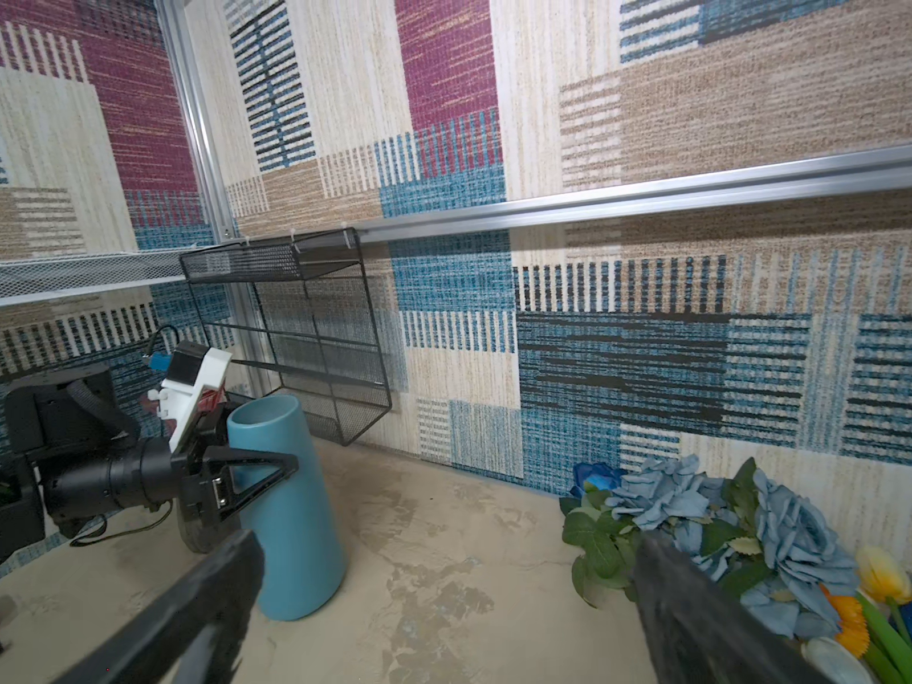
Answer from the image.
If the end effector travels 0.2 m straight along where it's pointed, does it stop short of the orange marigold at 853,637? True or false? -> False
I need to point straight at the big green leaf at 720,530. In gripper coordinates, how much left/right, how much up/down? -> 23.8 cm right; 20.0 cm down
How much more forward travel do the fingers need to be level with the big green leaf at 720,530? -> 16.1 cm
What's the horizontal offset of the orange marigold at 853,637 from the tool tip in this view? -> 34.0 cm right
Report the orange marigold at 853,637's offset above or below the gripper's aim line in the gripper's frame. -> 26.4 cm down
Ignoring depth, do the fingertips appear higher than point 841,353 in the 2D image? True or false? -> False
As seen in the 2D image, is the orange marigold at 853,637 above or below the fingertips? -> Below
